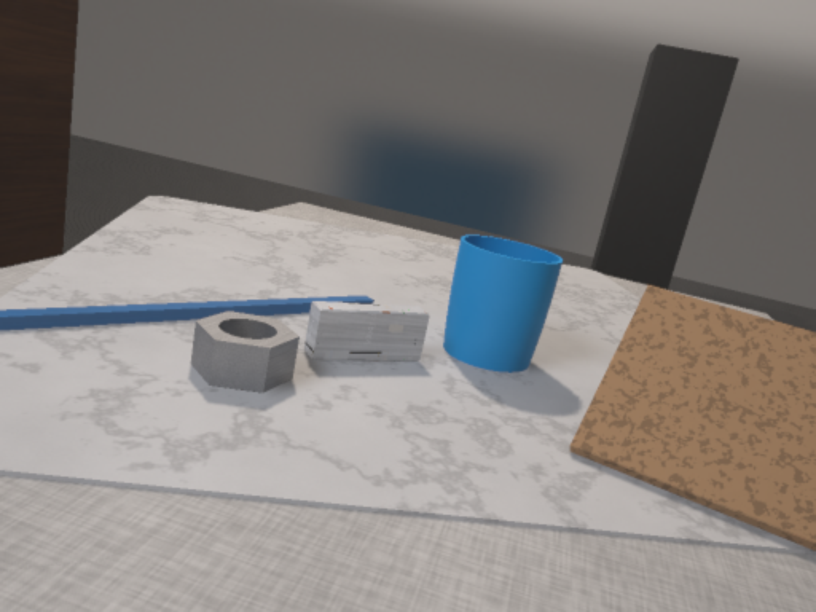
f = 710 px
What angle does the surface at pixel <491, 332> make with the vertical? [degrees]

Roughly 4 degrees

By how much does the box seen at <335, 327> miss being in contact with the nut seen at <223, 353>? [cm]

Roughly 1.9 cm

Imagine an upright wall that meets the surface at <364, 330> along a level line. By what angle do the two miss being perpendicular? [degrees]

Roughly 90 degrees

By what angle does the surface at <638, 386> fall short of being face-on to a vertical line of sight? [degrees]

Roughly 36 degrees

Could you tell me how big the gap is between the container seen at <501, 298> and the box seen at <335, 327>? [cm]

Roughly 2.1 cm

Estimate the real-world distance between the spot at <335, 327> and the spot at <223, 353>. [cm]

Roughly 6.6 cm

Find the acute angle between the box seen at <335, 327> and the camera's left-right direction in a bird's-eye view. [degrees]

Roughly 27 degrees

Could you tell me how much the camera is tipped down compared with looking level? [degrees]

Roughly 16 degrees

